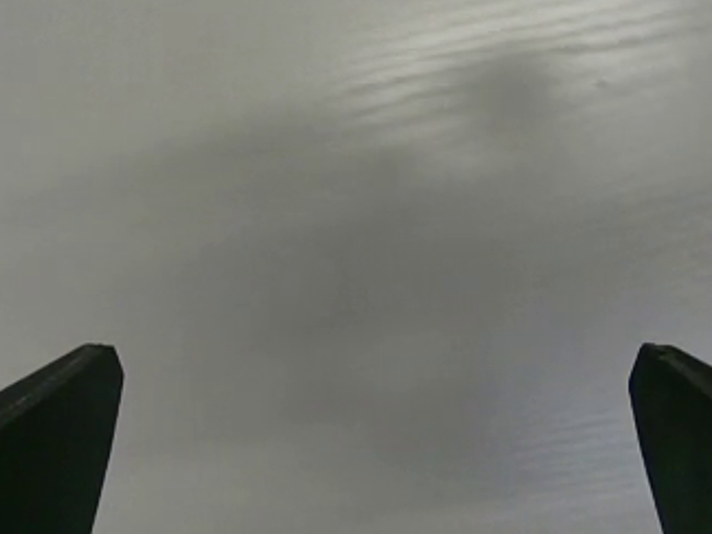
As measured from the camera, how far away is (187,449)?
0.30m

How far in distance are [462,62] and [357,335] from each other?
0.304ft

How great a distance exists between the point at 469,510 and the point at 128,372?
124 mm

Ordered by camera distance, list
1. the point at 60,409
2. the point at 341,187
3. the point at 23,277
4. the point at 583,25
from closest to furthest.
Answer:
the point at 60,409, the point at 583,25, the point at 341,187, the point at 23,277

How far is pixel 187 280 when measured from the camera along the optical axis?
0.946ft

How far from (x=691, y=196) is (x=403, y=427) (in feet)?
0.38

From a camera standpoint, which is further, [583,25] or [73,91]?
[73,91]

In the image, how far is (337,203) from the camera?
0.901 ft

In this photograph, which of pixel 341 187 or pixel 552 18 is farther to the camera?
pixel 341 187

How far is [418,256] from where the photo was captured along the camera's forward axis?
0.898 ft

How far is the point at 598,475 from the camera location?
0.913 feet

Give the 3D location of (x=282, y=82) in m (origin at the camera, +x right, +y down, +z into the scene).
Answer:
(-0.023, -0.058, 0.270)

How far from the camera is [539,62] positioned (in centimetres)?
25.6

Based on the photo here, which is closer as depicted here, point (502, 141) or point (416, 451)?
point (502, 141)

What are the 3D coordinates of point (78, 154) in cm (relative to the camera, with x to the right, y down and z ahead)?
(-9.1, -3.7, 28.6)

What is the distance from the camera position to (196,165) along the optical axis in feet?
0.92

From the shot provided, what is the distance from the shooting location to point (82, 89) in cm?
28.1

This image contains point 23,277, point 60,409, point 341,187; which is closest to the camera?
point 60,409

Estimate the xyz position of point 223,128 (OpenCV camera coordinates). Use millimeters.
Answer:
(-42, -44, 276)

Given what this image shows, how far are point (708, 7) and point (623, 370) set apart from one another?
112 mm

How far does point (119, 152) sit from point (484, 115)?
0.12 m

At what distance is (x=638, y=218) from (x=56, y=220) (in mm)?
189

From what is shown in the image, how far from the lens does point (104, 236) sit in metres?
0.29
